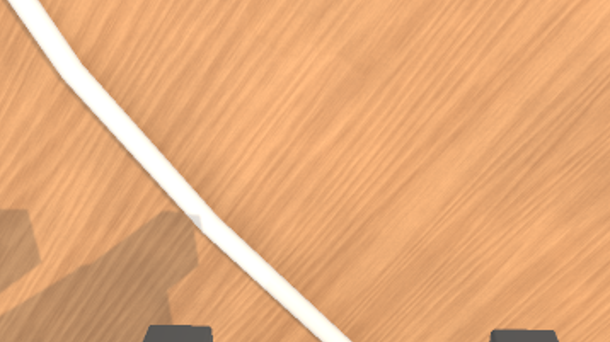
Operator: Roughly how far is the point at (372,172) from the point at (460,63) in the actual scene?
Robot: The distance is about 3.9cm.
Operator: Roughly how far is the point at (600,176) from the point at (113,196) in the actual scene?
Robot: The distance is about 13.9cm.
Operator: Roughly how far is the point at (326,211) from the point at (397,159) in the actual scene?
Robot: The distance is about 2.7cm.
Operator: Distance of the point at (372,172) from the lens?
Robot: 21.9cm, roughly.
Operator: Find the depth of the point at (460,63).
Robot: 20.2cm.
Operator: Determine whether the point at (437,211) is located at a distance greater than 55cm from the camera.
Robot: No.
